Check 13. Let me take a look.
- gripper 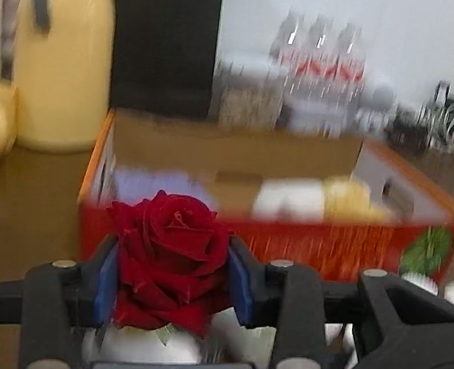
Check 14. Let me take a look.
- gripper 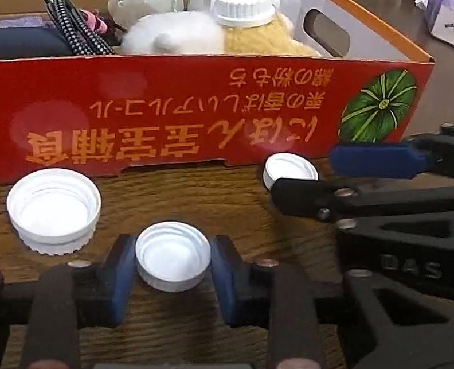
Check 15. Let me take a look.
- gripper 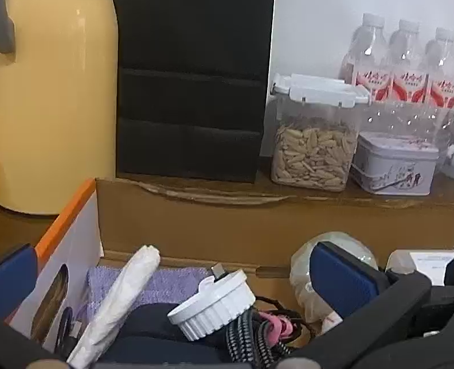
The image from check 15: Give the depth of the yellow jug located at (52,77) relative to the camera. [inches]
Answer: I'd estimate 13.5 in.
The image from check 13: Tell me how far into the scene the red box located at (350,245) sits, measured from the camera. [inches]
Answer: It's roughly 12.7 in from the lens.
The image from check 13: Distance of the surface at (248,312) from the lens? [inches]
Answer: Looks like 4.1 in.
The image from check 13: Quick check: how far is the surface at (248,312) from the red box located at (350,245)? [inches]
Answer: roughly 9.4 in
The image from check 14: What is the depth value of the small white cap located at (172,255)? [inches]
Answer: Maybe 6.2 in.
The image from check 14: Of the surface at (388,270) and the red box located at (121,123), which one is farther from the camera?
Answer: the red box located at (121,123)
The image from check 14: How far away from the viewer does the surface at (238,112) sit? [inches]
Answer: 8.2 in or so.
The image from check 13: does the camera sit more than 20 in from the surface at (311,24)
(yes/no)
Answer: yes
